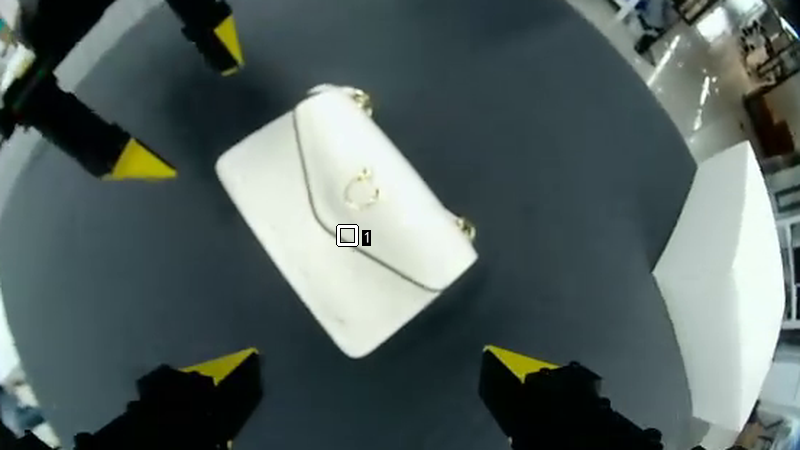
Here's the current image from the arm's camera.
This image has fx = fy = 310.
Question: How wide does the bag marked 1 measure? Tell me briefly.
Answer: About 13.0 centimeters across.

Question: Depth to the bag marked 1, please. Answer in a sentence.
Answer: Its depth is about 22.6 centimeters.

